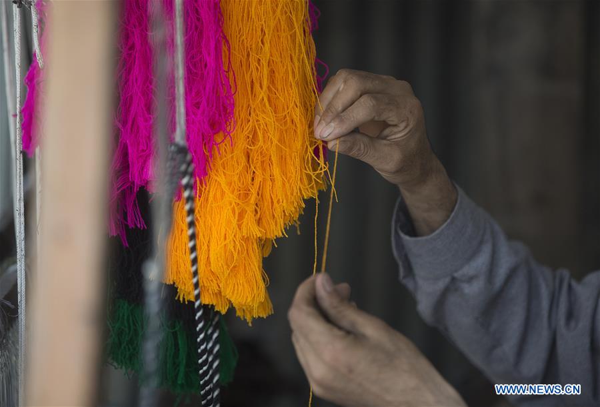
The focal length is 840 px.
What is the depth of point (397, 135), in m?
0.68
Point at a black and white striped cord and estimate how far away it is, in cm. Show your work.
Position in the image: (195, 275)
Edge pixels: (183, 145), (207, 403)
Apparent size = √((207 − 183)² + (403 − 145)²) = 259 px
Actual size ≈ 17.2 cm
Distance = focal length × actual size ÷ apparent size = 840 × 17.2 ÷ 259 = 55.8 cm
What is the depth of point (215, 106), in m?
0.60
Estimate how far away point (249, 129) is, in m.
0.61
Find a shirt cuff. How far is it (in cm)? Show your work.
Position in the image: (439, 242)
Edge pixels: (396, 257), (487, 221)
Apparent size = √((487 − 396)² + (257 − 221)²) = 98 px
Actual size ≈ 9.1 cm
Distance = focal length × actual size ÷ apparent size = 840 × 9.1 ÷ 98 = 78.0 cm
